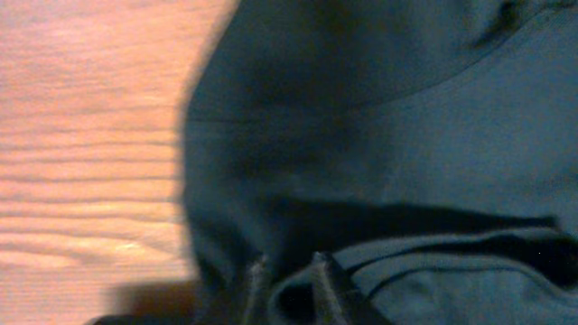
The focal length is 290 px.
What forward advance puts the fingertips level with the fabric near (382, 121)? Tell me briefly. Answer: About 81 mm along the axis.
How far left or right should I steer the arm to line up with the fabric? Tell me briefly. Answer: I'd say 50 mm to the right.
Vertical misalignment, gripper frame, to the fabric: how much and which way? Tell me briefly. Answer: 23 mm up relative to the gripper axis.
